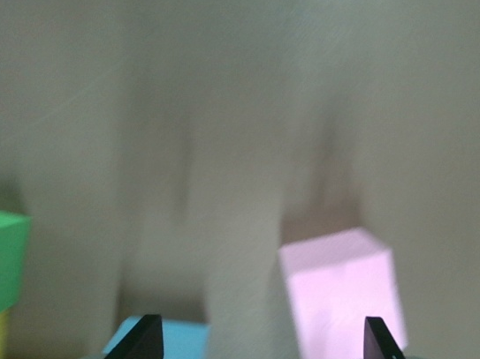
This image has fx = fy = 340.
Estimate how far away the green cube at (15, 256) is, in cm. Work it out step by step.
Actual size ≈ 6.3 cm
Endpoints: (15, 213), (15, 303)
Apparent size = 303 − 213 = 90 px
Distance from the camera = focal length × actual size / apparent size = 340 × 6.3 / 90 = 23.8 cm
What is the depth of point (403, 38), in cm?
23.4
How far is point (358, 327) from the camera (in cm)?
19.8
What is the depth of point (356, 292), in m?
0.20
